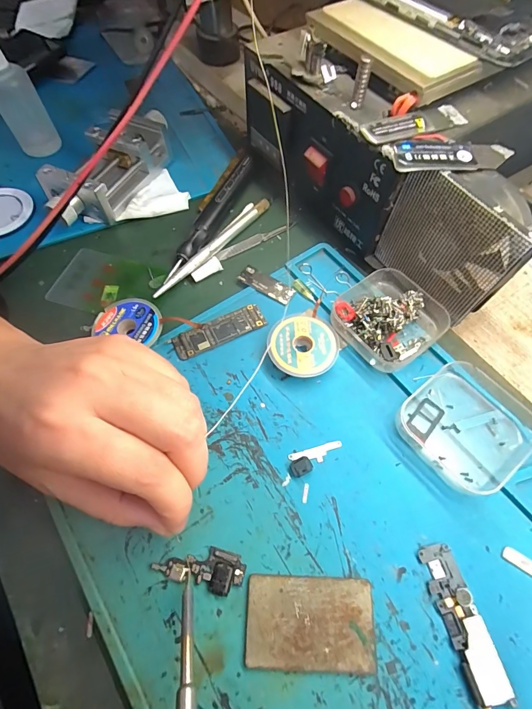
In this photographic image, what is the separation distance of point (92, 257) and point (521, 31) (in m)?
0.317

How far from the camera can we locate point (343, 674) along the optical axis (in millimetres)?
163

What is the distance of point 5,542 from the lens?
18.8 centimetres

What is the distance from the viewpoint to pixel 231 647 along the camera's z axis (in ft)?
0.552

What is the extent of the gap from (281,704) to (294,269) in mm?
248

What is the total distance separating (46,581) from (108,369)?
0.117 m

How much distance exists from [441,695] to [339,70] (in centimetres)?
35.3

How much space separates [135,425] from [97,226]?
214mm

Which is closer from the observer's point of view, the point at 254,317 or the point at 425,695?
the point at 425,695

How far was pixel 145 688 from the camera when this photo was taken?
6.33 inches

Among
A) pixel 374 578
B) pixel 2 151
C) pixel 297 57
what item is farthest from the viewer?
pixel 2 151

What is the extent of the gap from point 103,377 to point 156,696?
14.5 centimetres

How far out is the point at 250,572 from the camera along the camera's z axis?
182mm

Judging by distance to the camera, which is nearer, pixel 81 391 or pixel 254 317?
pixel 81 391

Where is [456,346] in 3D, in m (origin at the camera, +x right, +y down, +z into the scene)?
(0.132, -0.006, 0.245)

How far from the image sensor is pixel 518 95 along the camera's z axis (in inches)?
8.97

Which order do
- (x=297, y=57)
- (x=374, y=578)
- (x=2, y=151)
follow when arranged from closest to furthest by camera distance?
(x=374, y=578) → (x=297, y=57) → (x=2, y=151)

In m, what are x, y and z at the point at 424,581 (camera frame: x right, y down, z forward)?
(0.080, 0.115, 0.180)

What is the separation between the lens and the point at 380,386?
22.9 cm

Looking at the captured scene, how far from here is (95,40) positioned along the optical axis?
0.418 m

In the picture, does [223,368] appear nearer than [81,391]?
No

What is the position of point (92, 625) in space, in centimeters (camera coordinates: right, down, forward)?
(-8.5, 13.3, 17.4)

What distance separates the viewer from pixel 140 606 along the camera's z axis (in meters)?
0.176
